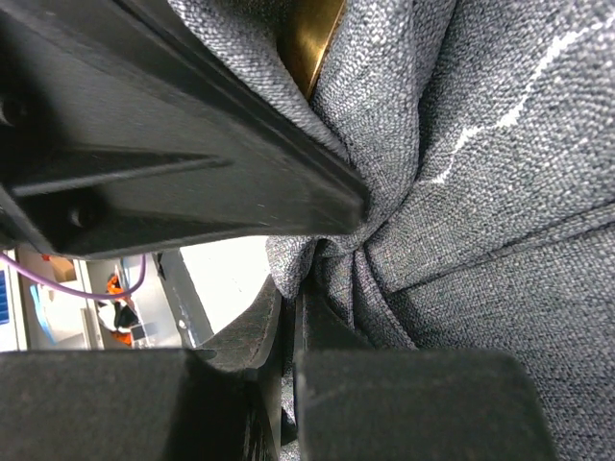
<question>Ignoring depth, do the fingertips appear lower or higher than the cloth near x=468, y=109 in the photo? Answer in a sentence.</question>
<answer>In the photo, the fingertips appear lower than the cloth near x=468, y=109.</answer>
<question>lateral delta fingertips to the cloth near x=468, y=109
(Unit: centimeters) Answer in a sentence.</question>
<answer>The lateral offset of the cloth near x=468, y=109 from the gripper fingertips is 3.9 centimeters right.</answer>
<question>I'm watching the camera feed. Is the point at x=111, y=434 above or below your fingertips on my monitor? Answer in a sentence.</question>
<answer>In the photo, the point at x=111, y=434 is below the fingertips.</answer>
